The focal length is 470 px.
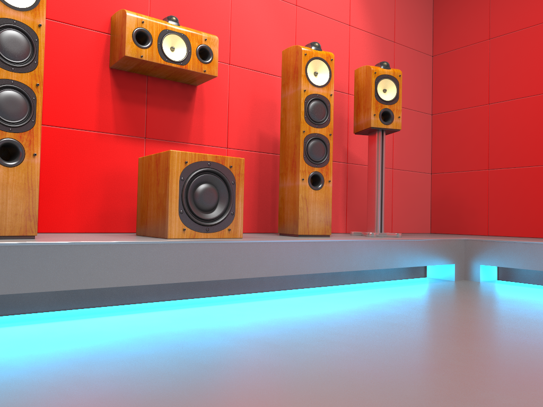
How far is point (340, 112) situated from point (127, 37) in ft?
5.34

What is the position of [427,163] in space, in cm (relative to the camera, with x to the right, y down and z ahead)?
(130, -33, 393)

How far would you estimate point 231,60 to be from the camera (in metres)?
2.80

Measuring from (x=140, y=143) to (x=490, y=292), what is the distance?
1926mm

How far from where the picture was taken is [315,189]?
247 centimetres

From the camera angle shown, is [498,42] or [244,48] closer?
[244,48]

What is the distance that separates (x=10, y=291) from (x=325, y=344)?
0.94m

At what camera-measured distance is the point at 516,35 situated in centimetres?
342

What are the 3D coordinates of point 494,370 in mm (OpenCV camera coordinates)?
(519, 388, 1094)

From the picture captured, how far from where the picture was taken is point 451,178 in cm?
380

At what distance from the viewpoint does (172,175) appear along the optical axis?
6.22 ft

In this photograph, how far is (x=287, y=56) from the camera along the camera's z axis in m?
2.60

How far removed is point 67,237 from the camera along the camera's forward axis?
186cm

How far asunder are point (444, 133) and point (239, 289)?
2547mm

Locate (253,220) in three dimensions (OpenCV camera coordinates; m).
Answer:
(-0.11, 0.11, 2.87)

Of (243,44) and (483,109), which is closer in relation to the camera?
(243,44)

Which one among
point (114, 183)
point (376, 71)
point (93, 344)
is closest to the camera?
point (93, 344)

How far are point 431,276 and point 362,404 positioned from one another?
7.13ft

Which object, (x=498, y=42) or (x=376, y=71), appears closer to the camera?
(x=376, y=71)

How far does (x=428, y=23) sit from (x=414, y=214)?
1624 millimetres

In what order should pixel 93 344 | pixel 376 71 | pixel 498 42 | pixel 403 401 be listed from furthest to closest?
pixel 498 42 → pixel 376 71 → pixel 93 344 → pixel 403 401

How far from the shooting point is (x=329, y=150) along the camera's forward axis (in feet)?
8.25

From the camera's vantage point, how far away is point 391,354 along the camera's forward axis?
1.20m
